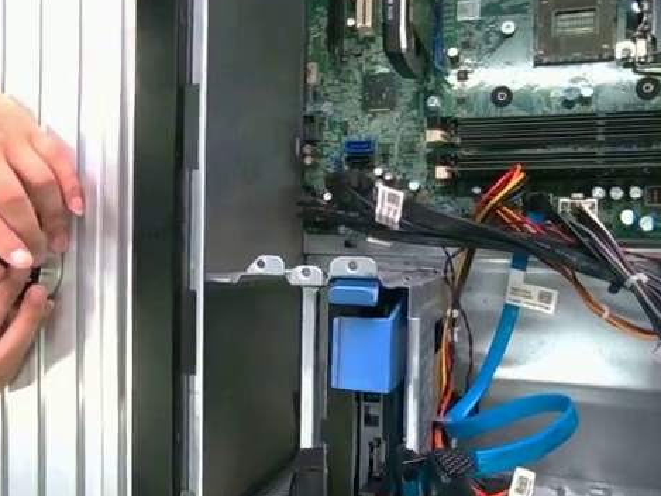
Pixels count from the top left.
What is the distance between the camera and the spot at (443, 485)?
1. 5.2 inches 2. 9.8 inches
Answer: 1
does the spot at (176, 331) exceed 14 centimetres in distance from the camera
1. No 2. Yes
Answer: 2
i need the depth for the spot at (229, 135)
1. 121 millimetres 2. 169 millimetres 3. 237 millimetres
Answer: 3
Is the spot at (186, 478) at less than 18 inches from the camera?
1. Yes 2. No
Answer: 1
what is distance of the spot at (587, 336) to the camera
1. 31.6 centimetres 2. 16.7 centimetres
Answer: 1
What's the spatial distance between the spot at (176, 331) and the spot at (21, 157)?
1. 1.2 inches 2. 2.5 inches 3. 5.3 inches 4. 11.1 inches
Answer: 4
